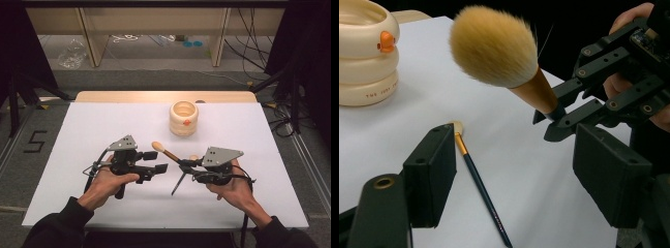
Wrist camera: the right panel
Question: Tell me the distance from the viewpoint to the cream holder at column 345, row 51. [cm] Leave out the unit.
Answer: 20.8

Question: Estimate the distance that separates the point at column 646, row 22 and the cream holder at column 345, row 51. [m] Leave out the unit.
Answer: 0.262

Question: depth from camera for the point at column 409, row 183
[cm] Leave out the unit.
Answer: 6.9

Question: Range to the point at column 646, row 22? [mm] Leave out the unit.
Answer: 170

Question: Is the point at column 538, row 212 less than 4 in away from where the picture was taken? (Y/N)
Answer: N

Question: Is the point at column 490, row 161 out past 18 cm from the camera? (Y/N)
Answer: Y

